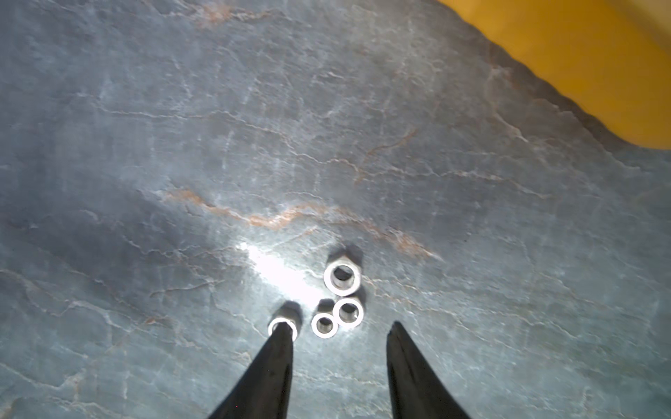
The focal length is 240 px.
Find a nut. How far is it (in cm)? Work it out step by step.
Pixel: (343, 271)
Opposite edges: (327, 265), (358, 288)
Apparent size = √((358 − 327)² + (288 − 265)²) = 39 px
True size ≈ 2.3 cm
Distance from the camera = focal length × true size / apparent size = 240 × 2.3 / 39 = 14.2 cm
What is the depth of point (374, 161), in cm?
13.5
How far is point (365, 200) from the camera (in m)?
0.14
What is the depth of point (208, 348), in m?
0.16
